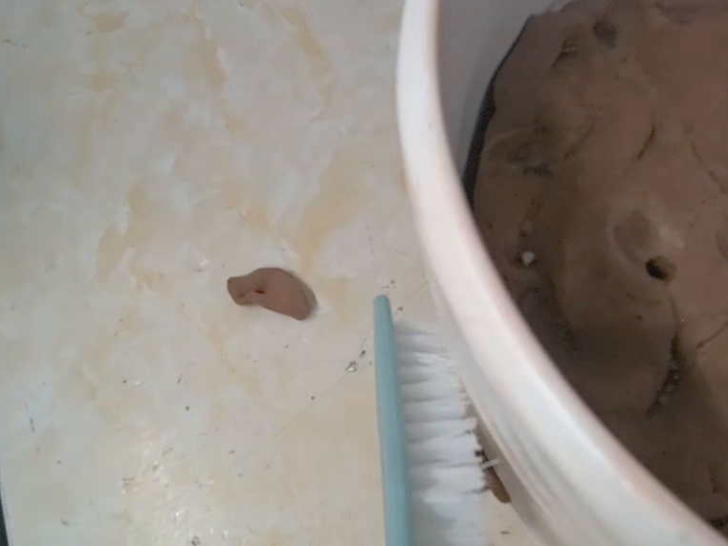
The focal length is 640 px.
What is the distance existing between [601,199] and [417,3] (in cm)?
5.9

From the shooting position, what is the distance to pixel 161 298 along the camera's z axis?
0.964 feet

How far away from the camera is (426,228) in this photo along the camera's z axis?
10.4 cm

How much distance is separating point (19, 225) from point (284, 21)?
0.532ft

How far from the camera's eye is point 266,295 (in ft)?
0.919

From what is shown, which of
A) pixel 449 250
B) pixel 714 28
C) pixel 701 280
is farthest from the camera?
pixel 714 28

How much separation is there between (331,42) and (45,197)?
0.159 m

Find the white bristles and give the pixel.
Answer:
(440,478)

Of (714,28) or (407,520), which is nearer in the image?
(407,520)

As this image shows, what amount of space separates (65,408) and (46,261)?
70 millimetres

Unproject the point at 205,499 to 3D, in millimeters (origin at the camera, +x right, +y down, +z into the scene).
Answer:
(-63, 85, 257)

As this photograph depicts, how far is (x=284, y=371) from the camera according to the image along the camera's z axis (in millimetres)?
270

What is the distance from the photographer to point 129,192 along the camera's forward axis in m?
0.318

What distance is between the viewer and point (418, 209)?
10.7 cm

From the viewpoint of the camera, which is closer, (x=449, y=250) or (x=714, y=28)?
(x=449, y=250)

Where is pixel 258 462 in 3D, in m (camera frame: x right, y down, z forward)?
(-0.042, 0.072, 0.258)

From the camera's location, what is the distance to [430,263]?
0.104 meters

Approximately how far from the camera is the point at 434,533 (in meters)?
0.105
